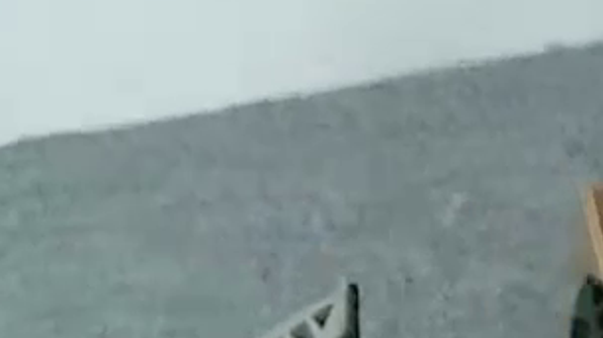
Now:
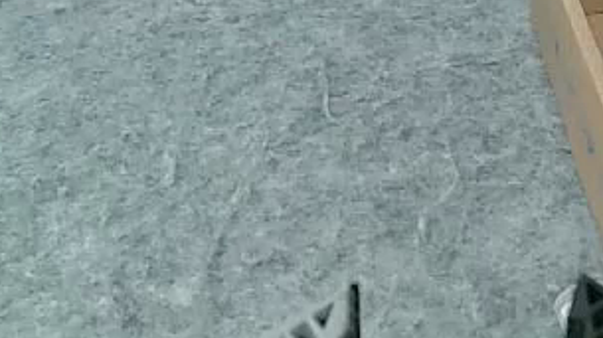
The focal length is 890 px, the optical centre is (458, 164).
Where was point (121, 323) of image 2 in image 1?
out of view
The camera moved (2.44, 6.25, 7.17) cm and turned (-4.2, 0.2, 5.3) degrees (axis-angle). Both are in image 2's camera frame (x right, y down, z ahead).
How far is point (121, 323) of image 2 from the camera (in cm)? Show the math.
Match in image 1: out of view, so can't triangulate
Depth ≈ 27.3 cm
